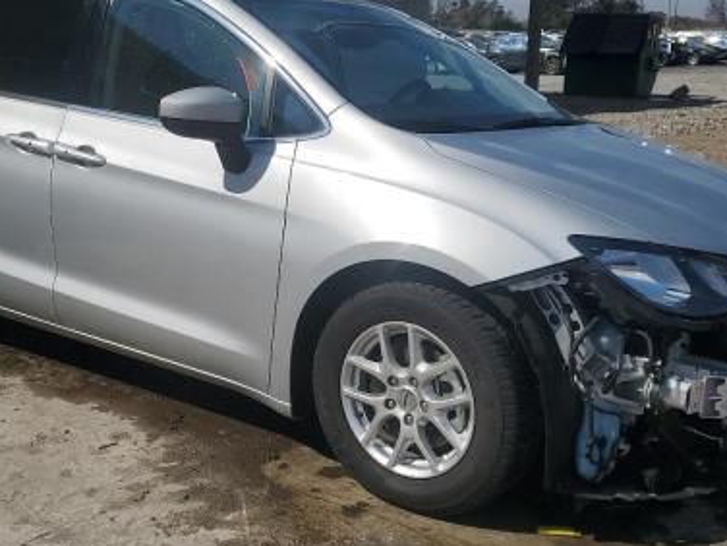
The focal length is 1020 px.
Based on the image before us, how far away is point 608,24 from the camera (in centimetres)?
2299

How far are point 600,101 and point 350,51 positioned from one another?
734 inches

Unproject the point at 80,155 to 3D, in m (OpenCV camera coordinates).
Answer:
(-1.11, -0.46, 3.92)

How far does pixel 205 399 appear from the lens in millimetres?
4319

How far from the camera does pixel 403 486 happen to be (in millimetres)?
3369

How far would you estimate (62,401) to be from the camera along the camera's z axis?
13.8ft

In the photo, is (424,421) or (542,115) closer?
(424,421)

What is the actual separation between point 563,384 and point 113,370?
2309 mm

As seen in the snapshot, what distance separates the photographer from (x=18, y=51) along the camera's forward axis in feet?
14.1

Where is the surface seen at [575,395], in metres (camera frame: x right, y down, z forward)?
(0.62, 0.36, 3.07)

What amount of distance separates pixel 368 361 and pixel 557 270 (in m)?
0.71

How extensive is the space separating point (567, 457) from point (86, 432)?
187cm

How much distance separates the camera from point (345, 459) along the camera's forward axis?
3.51 meters

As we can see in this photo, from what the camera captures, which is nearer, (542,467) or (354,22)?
(542,467)

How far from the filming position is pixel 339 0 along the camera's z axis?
4442mm

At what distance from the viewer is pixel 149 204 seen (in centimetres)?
375

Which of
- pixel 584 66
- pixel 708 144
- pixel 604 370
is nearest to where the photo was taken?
pixel 604 370

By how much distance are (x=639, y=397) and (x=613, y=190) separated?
71 cm

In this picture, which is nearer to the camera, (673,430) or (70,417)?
(673,430)

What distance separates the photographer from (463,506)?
328 cm

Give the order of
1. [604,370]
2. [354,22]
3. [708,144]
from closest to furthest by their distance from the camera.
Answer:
[604,370], [354,22], [708,144]

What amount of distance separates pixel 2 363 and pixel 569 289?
2.79 m

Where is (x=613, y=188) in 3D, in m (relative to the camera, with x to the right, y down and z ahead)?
(0.82, -0.28, 3.41)
